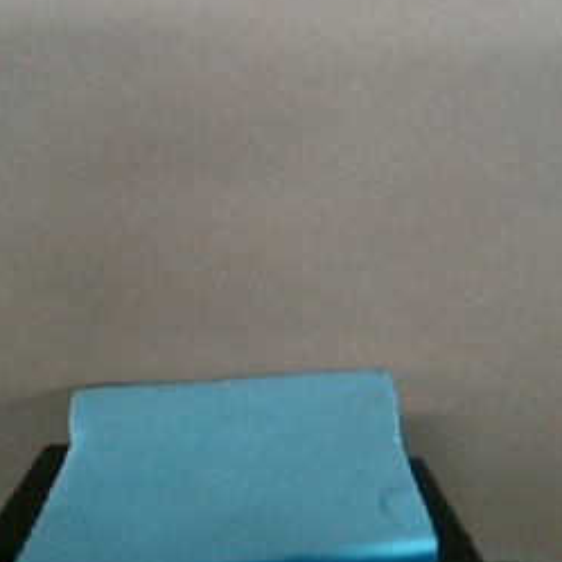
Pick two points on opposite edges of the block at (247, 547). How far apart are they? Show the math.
Actual span: about 5.7 cm
Edges: (25, 547), (436, 547)
Apparent span = 436 - 25 = 411 px
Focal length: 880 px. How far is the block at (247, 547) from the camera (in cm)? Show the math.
Depth = focal length * actual span / apparent span = 880 * 5.7 / 411 = 12.2 cm
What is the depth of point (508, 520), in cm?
17.8
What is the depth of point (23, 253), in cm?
16.1
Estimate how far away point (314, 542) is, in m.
0.119
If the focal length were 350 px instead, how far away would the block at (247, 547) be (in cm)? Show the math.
Depth = focal length * actual span / apparent span = 350 * 5.7 / 411 = 4.9 cm
